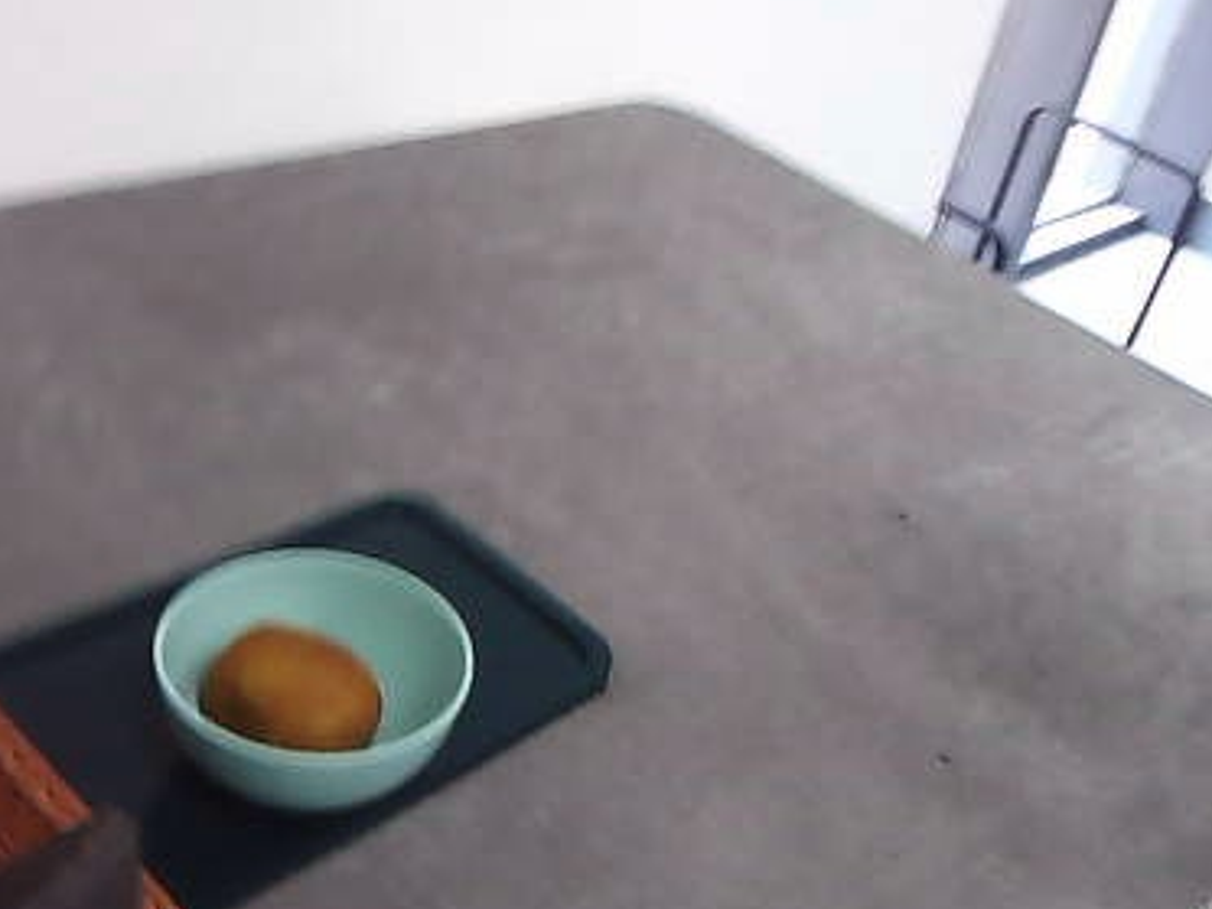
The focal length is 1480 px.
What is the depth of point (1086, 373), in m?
1.080
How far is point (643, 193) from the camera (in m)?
1.148
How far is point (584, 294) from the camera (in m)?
0.991
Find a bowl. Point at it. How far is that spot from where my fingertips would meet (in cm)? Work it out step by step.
Where the fingertips would meet: pixel (701, 845), depth ≈ 12.3 cm
Bowl: pixel (356, 601), depth ≈ 62.9 cm
Ahead = object depth - fingertip depth = 62.9 - 12.3 = 50.6 cm
Right of the fingertips ≈ -14.3 cm
Down from the fingertips ≈ 1.7 cm
Total distance = sqrt(ahead^2 + right^2 + down^2) = sqrt(50.6^2 + (-14.3)^2 + 1.7^2) = 52.6 cm
